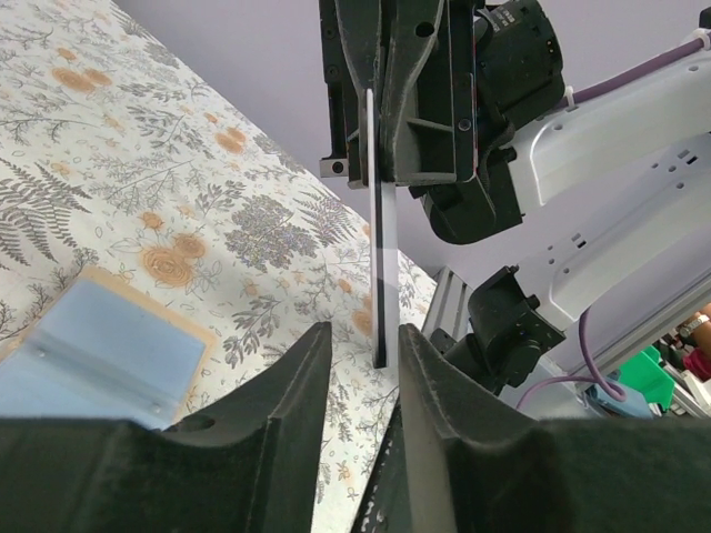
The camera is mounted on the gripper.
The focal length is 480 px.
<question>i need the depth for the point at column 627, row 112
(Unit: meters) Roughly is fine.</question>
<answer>0.32 meters</answer>
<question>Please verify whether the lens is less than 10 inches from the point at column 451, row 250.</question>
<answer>no</answer>
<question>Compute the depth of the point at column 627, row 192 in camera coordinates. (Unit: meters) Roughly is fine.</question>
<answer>0.40 meters</answer>
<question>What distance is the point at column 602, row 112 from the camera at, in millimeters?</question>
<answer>321 millimeters</answer>
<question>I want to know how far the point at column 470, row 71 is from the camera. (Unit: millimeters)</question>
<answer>227 millimeters</answer>
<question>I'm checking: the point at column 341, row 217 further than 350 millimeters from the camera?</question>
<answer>yes</answer>
